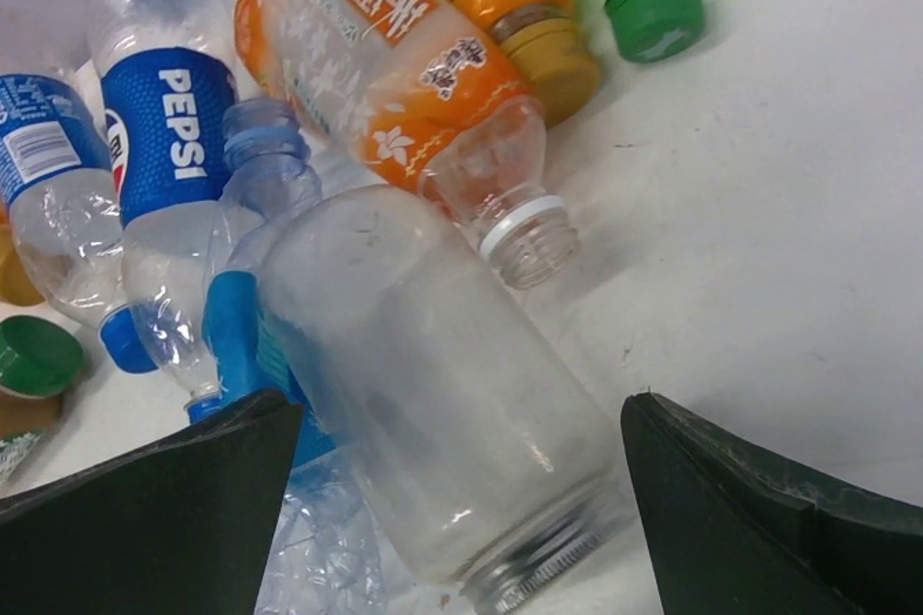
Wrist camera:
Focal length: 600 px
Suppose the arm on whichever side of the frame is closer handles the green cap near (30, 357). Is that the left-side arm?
Yes.
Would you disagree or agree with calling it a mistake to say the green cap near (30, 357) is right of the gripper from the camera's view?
Agree.
